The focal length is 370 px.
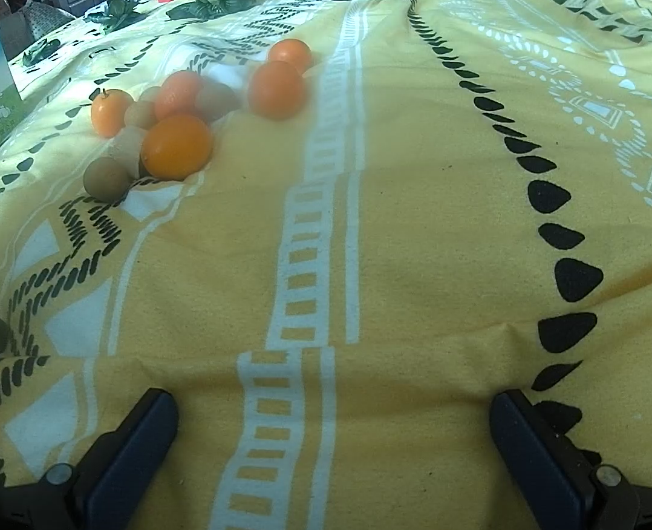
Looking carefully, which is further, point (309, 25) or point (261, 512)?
point (309, 25)

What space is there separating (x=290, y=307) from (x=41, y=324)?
103 millimetres

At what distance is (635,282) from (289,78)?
20.2 centimetres

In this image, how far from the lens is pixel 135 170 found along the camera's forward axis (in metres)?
0.18

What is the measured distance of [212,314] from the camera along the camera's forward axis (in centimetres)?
11.1

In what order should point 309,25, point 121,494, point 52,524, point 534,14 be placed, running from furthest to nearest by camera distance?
1. point 534,14
2. point 309,25
3. point 121,494
4. point 52,524

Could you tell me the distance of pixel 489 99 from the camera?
0.19 meters

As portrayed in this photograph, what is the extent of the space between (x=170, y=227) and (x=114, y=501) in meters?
0.10

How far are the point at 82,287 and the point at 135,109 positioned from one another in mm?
160

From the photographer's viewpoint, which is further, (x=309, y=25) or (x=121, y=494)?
(x=309, y=25)

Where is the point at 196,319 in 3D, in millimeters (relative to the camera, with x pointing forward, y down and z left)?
(111, 17, 41)

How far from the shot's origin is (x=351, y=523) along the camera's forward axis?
0.240 feet

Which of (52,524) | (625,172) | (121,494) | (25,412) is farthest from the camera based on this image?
(625,172)

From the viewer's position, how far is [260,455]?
0.282 ft

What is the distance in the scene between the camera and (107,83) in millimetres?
277

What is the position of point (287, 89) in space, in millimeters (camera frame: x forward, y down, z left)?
(199, -103, 22)

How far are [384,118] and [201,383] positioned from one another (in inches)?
5.73

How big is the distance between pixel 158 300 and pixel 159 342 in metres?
0.01

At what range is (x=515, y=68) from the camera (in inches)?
9.52

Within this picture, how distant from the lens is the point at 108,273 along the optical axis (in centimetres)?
12.2

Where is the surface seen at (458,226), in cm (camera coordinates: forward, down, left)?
(11.9, -1.3, -4.5)

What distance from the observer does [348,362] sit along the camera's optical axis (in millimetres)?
99

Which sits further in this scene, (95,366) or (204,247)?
(204,247)
